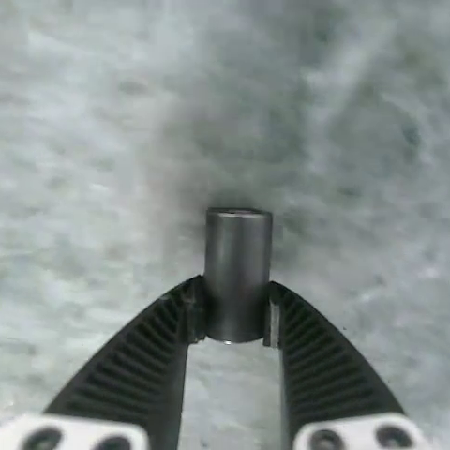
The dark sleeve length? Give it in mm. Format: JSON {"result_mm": 36}
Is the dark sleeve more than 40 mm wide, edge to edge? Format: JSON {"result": false}
